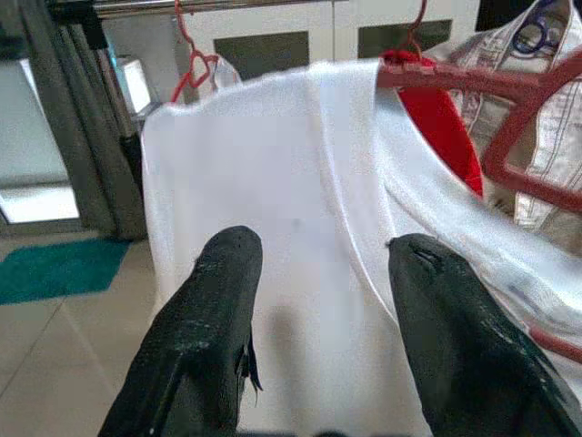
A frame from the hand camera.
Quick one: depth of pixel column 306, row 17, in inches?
34.9 inches
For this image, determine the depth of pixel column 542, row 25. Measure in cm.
49.0 centimetres
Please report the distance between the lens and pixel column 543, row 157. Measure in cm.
48.0 centimetres
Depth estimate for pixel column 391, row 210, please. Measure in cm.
13.9 centimetres
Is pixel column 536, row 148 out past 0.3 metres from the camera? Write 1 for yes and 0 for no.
1
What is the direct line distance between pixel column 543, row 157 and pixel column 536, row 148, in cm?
1.3 centimetres
